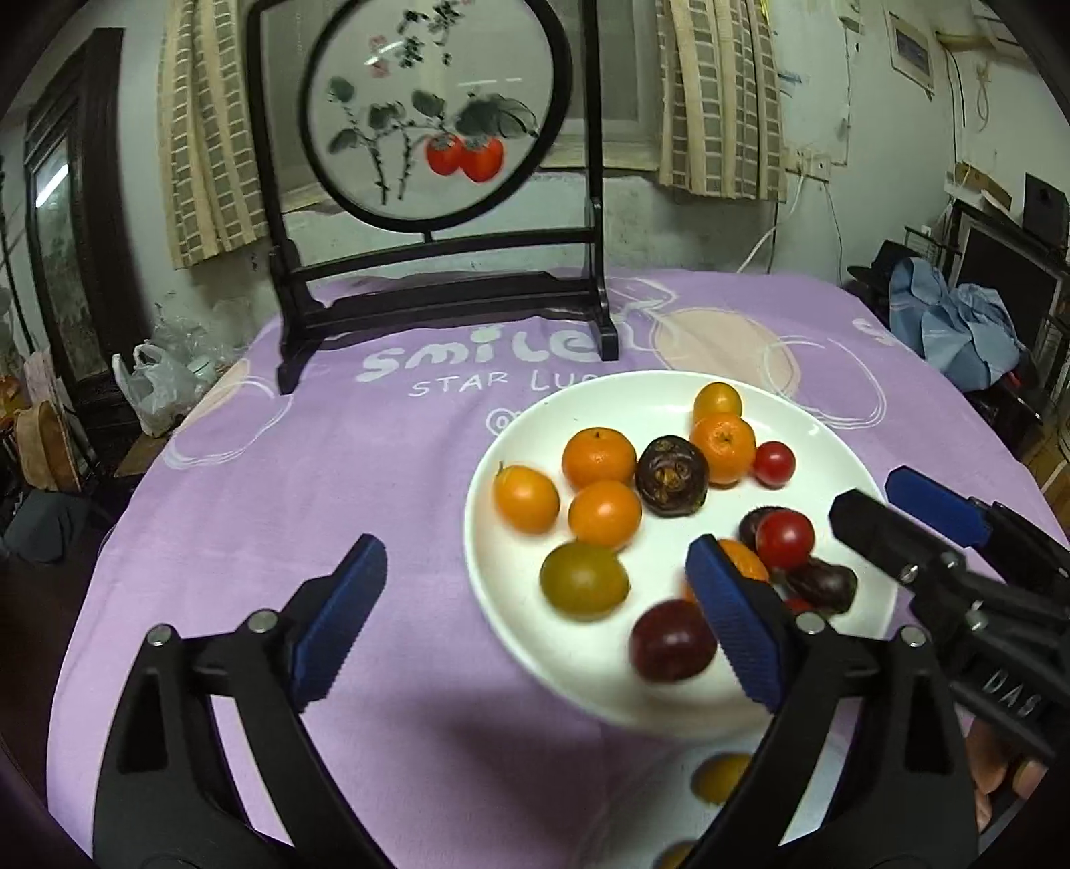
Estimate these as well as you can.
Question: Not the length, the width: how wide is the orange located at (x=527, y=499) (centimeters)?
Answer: I'd put it at 3.5 cm.

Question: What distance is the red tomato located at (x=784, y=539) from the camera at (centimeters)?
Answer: Somewhere near 16.0 cm.

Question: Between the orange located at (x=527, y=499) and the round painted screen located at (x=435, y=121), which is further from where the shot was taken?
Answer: The round painted screen is the farther one.

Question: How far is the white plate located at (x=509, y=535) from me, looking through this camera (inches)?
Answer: It's 8.6 in away.

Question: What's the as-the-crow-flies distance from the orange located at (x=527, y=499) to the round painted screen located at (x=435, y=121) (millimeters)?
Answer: Roughly 340 mm in a straight line.

